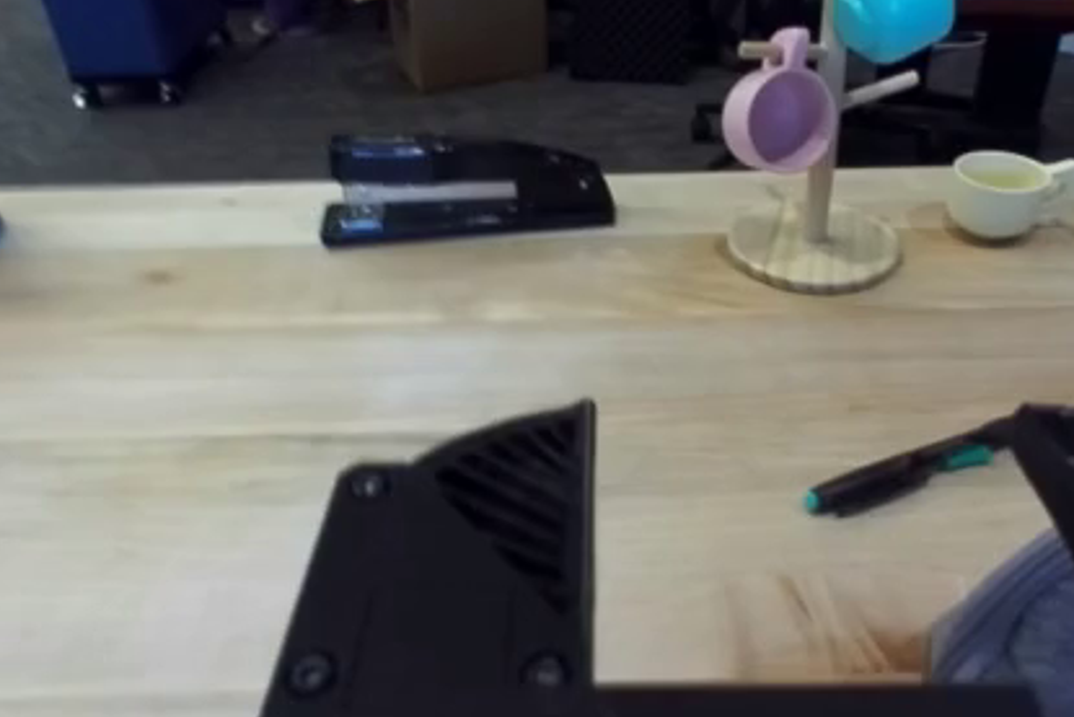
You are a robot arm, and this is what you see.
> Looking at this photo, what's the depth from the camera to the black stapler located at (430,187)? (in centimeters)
About 58.5 cm.
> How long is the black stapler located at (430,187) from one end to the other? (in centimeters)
16.3 cm, roughly.
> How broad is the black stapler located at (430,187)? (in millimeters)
My estimate is 58 mm.
